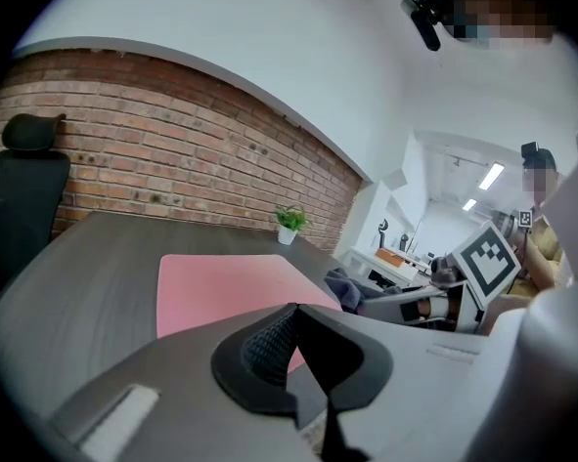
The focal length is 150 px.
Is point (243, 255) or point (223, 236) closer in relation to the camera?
point (243, 255)

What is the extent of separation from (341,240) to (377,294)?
1.37 meters

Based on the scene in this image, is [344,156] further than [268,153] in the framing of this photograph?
Yes

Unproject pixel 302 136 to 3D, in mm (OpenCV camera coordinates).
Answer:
(80, -587, 820)

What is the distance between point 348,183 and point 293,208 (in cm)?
63.8

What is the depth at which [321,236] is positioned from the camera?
1.29m

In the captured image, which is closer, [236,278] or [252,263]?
[236,278]

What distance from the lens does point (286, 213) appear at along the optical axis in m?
0.78

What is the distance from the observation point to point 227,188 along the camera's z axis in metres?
0.70

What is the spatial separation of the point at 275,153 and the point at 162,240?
681mm

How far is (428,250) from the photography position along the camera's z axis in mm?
3534

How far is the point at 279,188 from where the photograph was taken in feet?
2.86

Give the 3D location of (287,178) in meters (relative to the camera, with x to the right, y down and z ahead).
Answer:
(-0.013, -0.324, 0.876)

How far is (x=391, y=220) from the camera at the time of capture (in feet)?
7.84

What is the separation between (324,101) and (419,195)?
3.29m

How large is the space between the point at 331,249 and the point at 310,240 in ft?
1.21

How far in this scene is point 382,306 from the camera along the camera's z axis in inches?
5.34

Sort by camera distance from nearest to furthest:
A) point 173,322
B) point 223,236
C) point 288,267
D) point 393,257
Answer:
point 173,322
point 288,267
point 223,236
point 393,257

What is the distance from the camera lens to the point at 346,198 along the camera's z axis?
1.31m

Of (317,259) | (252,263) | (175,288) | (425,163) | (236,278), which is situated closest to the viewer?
(175,288)

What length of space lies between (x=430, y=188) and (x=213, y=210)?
215.15 inches

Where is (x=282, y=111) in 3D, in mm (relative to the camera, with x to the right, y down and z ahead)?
(-40, -611, 638)

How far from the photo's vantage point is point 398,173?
114.3 centimetres
